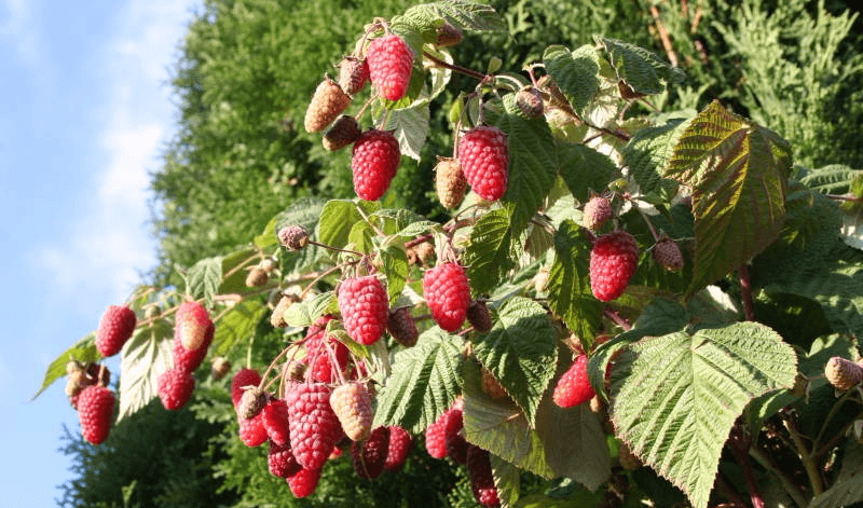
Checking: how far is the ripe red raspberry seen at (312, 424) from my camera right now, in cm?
Along the camera's viewing axis, the ripe red raspberry seen at (312, 424) is 64.8 cm out.
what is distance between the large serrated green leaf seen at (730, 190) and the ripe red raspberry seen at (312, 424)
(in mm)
A straight line from the large serrated green leaf seen at (730, 190) to the ripe red raspberry seen at (312, 424) would be 214 mm long.
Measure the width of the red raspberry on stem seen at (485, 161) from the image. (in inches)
A grasp on the red raspberry on stem seen at (485, 161) requires a jaw opening of about 0.8 in.
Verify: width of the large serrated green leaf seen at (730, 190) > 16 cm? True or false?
false
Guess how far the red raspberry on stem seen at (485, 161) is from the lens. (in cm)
The estimated depth of the red raspberry on stem seen at (485, 161) from the camera is 61.3 cm.
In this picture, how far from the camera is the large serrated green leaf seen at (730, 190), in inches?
The camera sees the large serrated green leaf seen at (730, 190) at a depth of 25.8 in.
